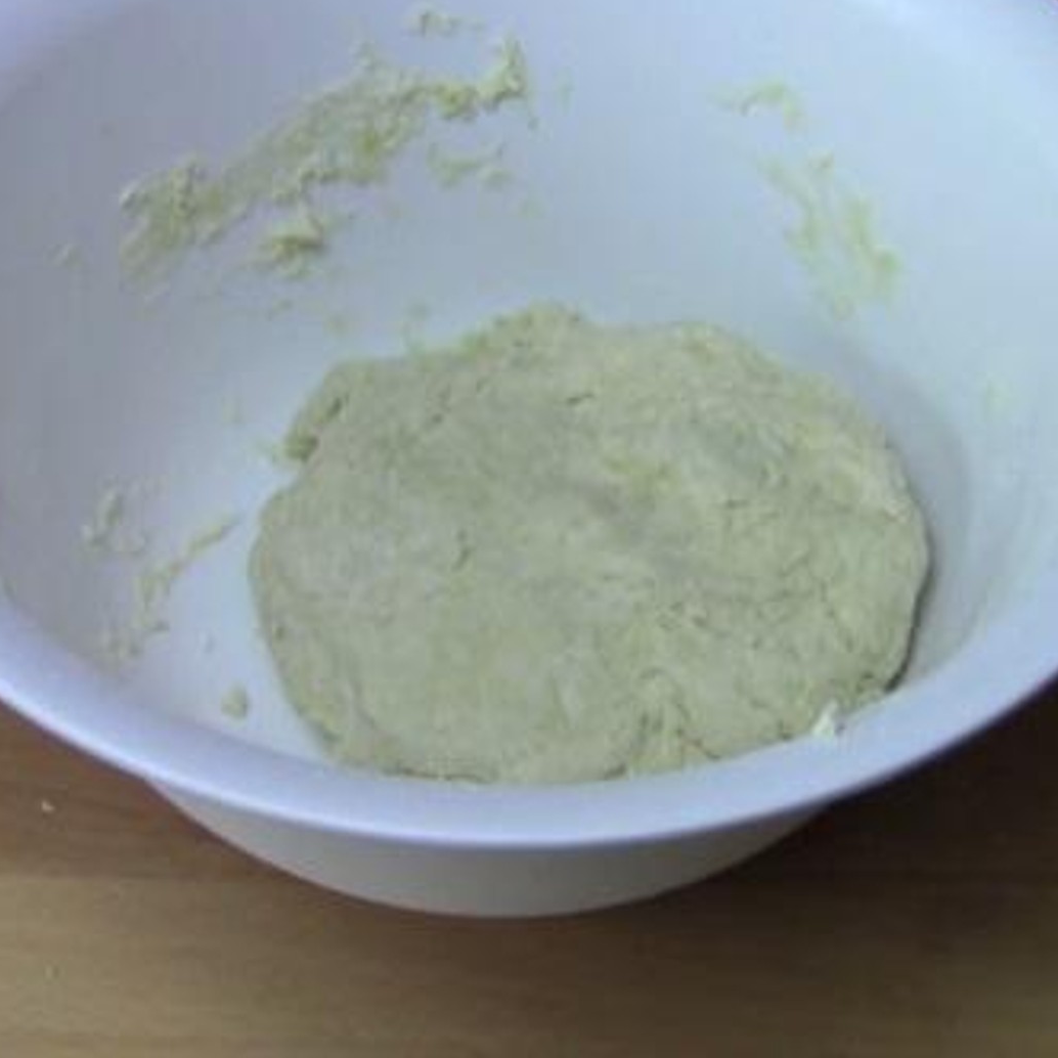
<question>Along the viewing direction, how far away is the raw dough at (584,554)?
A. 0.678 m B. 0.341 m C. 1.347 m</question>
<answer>A.</answer>
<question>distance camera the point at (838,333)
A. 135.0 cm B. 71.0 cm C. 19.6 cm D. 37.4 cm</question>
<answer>B.</answer>
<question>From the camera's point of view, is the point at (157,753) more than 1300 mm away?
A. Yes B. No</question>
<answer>B.</answer>
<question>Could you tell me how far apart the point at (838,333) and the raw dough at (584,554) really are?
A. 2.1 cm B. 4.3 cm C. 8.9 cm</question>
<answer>C.</answer>
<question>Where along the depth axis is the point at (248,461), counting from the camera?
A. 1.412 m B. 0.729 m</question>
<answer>B.</answer>
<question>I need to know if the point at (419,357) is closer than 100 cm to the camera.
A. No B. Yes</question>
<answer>B.</answer>
